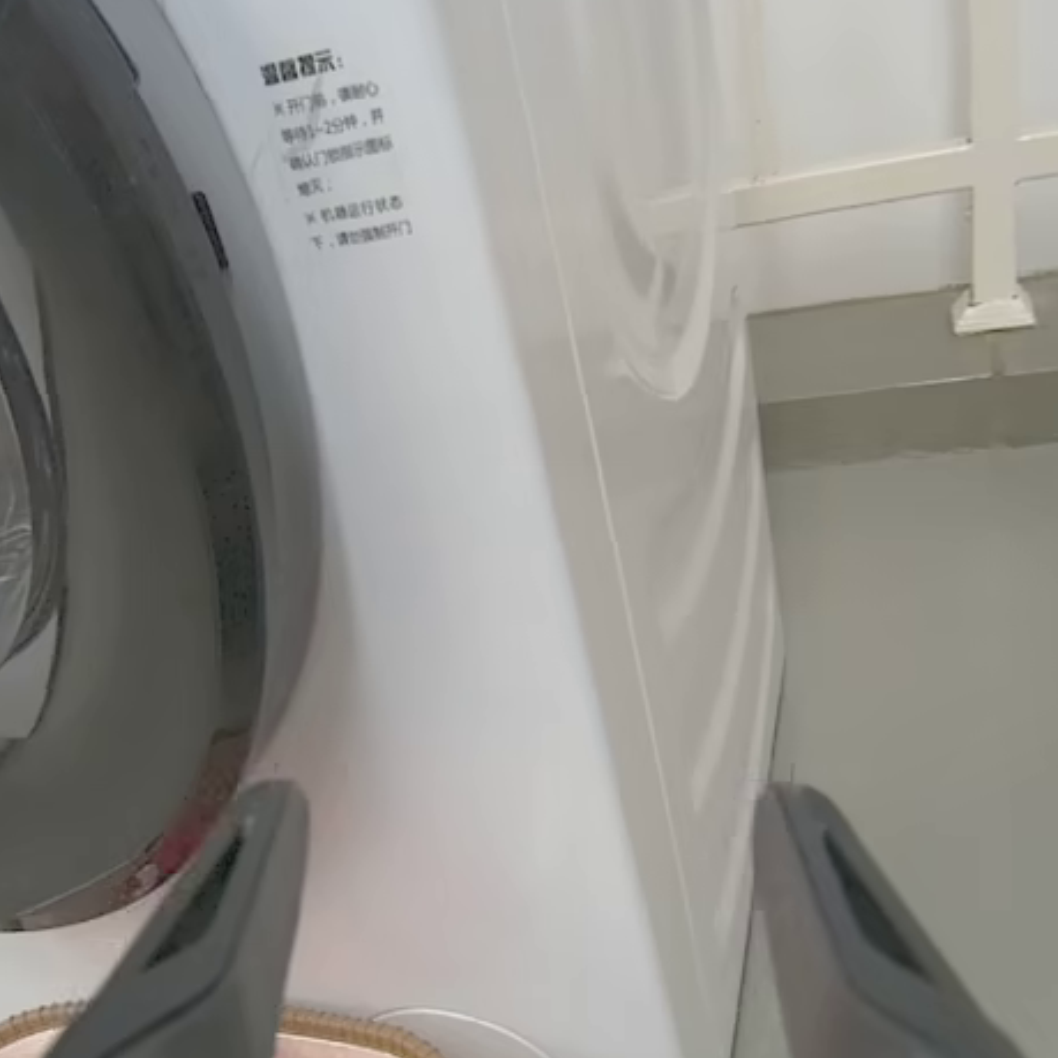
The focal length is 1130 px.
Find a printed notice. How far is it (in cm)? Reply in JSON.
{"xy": [326, 100], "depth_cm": 28.3}
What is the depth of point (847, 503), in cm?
101.7
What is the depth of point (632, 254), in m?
0.433
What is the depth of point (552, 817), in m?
0.405
